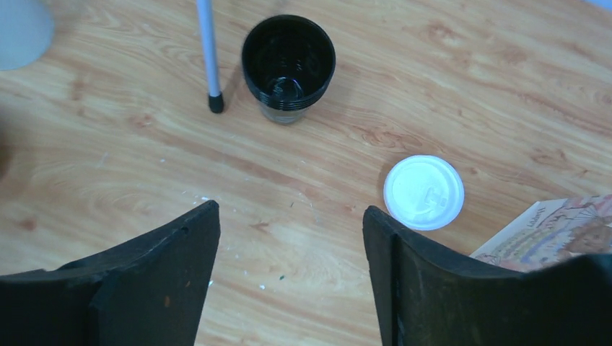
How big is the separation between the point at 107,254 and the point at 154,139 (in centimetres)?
32.8

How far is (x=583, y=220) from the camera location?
32.5 cm

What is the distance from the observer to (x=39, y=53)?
0.379m

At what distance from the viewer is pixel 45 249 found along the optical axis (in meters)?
0.348

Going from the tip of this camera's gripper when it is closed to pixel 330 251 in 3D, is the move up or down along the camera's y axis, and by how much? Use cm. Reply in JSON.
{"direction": "down", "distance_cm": 8.1}

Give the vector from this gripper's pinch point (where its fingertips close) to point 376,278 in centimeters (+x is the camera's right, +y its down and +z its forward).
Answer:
(3.5, 2.4, -2.9)

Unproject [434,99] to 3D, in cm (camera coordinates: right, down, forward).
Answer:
(18.4, -10.0, 43.1)

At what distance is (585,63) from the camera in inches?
18.47

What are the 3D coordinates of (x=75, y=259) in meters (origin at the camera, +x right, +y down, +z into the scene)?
(-0.260, 0.100, 0.350)

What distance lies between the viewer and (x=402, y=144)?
415 millimetres

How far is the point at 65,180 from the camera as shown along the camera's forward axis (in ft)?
1.188

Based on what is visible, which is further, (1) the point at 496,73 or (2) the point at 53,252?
(1) the point at 496,73

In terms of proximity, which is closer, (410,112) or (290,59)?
(290,59)

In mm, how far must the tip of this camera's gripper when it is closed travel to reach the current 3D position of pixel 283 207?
237

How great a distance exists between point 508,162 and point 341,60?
27.1 centimetres

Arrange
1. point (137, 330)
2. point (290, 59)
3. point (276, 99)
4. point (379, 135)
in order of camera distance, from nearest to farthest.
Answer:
point (137, 330), point (276, 99), point (290, 59), point (379, 135)

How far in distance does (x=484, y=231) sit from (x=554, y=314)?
16.84 inches

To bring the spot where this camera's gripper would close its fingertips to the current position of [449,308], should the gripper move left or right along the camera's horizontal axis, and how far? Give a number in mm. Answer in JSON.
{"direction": "right", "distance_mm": 35}

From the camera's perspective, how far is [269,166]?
15.39 inches

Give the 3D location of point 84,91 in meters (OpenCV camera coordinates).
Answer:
(-0.271, -0.100, 0.382)

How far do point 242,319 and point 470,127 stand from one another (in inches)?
15.38

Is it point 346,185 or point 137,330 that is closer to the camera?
point 137,330

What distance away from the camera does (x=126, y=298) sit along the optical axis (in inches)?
2.87

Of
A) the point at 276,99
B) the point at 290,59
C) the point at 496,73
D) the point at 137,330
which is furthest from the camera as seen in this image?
the point at 496,73

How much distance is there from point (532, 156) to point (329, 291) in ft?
1.123

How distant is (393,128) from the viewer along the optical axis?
16.44 inches

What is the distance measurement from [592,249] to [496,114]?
8.67 inches
